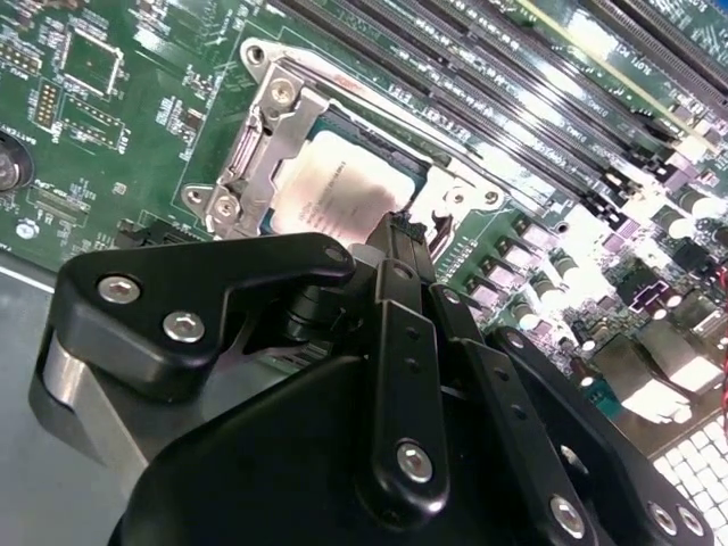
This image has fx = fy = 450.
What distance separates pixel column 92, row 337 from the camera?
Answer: 6.7 centimeters
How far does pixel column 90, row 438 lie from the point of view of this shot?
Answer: 7.2 centimeters
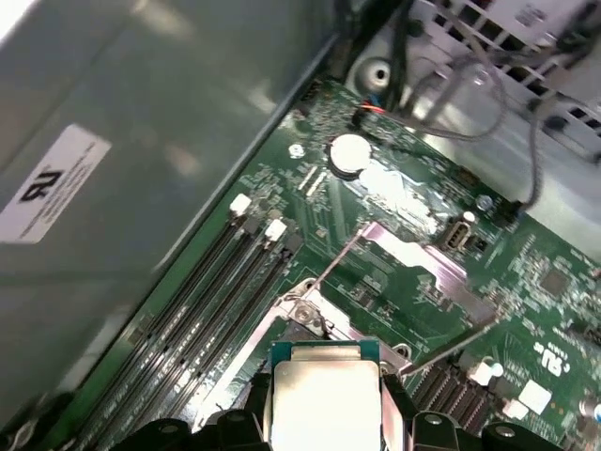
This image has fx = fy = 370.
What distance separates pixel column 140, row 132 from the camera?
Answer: 9.8 centimeters
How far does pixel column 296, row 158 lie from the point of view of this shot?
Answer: 19.3 centimeters
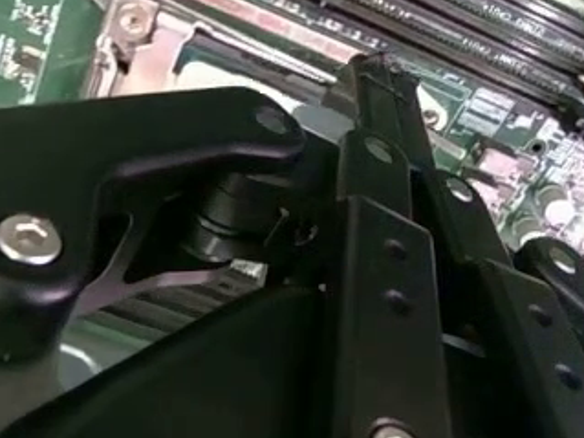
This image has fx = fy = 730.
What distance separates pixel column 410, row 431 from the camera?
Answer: 6.8 centimeters
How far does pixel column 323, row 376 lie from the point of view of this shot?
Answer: 7.4 centimeters
